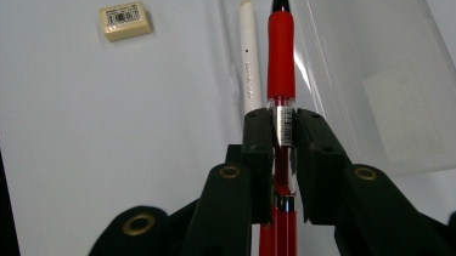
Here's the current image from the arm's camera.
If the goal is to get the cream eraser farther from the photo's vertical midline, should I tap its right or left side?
Right.

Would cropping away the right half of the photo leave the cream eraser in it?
Yes.

